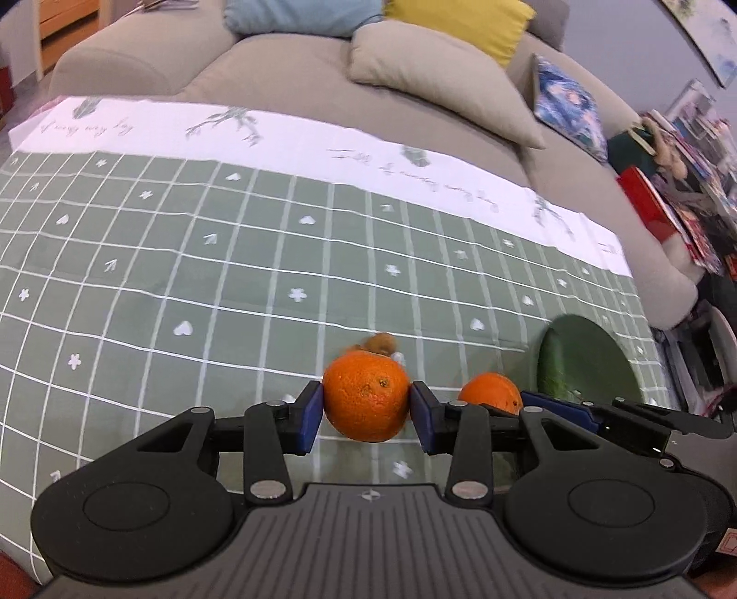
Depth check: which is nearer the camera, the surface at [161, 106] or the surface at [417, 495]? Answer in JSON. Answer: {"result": "surface at [417, 495]"}
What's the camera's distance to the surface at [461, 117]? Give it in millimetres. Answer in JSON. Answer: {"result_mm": 628}
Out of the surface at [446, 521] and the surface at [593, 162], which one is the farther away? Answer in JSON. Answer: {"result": "surface at [593, 162]"}
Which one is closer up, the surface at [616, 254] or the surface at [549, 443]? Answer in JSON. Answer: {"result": "surface at [549, 443]"}
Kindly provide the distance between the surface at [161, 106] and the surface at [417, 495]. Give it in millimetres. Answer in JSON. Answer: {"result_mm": 585}
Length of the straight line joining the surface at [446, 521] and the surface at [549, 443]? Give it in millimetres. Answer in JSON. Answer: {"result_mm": 37}
